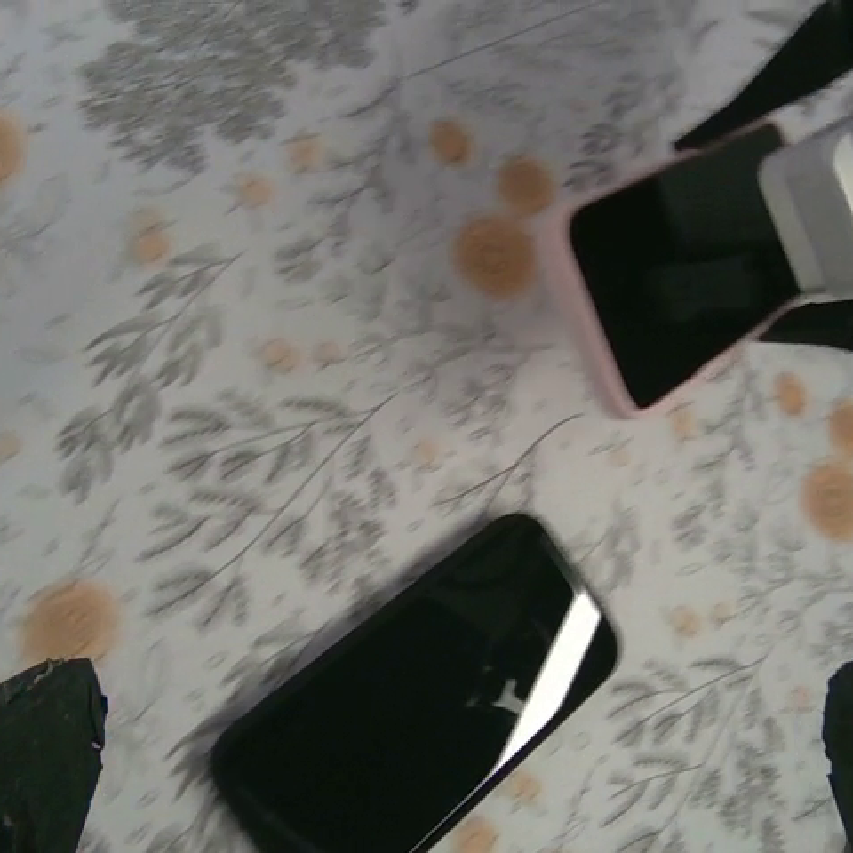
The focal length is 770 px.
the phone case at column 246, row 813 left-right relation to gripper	Left
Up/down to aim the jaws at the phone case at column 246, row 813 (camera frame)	Down
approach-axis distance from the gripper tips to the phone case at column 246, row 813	10 centimeters
